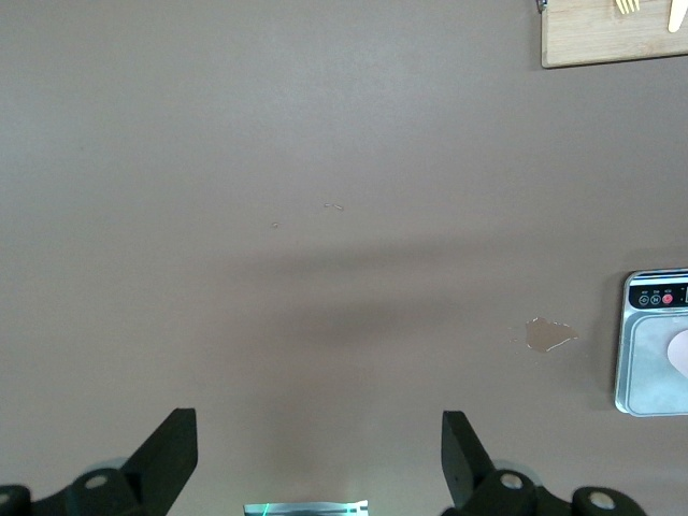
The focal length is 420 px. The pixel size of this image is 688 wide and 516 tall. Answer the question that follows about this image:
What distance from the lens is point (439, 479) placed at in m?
0.628

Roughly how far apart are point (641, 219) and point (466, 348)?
27.7 cm

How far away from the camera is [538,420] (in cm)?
59.9

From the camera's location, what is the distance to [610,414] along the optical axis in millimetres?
592

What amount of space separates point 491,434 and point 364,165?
0.428 metres

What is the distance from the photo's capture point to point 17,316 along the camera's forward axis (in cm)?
58.2

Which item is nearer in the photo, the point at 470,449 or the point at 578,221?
the point at 470,449

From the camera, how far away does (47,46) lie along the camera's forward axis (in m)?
0.494

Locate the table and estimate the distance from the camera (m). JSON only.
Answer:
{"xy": [317, 445], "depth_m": 0.620}

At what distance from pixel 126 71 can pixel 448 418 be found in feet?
1.789

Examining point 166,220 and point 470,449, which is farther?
point 166,220

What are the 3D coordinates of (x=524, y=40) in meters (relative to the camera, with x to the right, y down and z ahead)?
(0.204, -0.258, 0.478)

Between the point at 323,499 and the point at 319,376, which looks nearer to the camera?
the point at 319,376

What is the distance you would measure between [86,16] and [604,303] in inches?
29.08

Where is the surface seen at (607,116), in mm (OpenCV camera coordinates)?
(313, -176, 495)

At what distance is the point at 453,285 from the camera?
0.554m

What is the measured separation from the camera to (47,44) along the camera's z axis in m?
0.494

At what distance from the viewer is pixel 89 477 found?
10.5 centimetres
